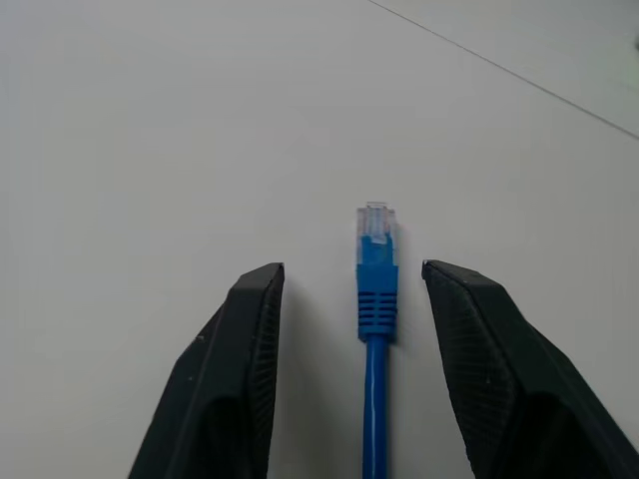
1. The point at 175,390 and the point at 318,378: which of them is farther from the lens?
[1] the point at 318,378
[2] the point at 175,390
1
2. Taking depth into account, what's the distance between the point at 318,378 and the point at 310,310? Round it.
2 cm
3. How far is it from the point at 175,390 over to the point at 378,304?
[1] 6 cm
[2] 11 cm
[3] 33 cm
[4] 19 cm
1
